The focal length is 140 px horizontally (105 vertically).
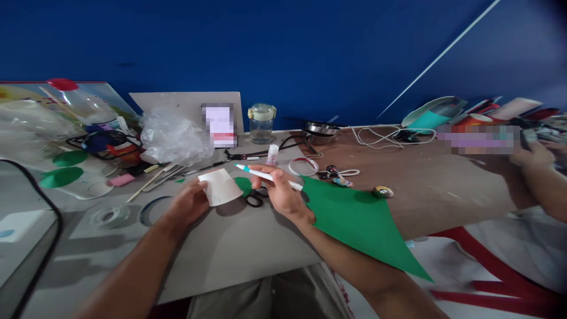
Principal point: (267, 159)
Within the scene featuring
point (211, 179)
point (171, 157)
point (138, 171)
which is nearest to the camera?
point (211, 179)

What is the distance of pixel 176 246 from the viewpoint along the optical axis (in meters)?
0.241

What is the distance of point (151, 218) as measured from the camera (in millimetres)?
292

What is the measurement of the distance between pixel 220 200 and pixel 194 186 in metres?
0.055

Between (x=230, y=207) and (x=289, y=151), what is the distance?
0.283m

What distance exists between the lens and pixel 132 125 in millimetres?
400

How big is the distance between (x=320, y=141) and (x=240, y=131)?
295 mm

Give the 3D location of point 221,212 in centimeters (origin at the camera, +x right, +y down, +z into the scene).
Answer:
(-10.2, 15.4, 31.1)

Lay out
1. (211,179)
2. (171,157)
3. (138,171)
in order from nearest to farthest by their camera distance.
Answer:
(211,179)
(171,157)
(138,171)

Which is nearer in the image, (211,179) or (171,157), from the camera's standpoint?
(211,179)

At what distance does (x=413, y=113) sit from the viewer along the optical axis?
60.7cm

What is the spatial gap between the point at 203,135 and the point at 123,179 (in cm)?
23.2

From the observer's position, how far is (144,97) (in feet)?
1.131

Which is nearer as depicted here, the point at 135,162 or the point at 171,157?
the point at 171,157

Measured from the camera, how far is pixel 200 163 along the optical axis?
40.5cm

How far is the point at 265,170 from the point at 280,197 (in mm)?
57

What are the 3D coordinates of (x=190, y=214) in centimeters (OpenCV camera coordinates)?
(-13.7, 13.1, 25.1)

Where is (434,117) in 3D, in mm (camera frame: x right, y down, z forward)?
(684, -231, 579)

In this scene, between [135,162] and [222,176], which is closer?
[222,176]

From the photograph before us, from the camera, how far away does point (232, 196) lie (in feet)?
0.836

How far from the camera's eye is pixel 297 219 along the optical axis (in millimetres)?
225

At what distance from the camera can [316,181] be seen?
1.239 feet

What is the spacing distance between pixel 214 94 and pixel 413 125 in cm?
84.5
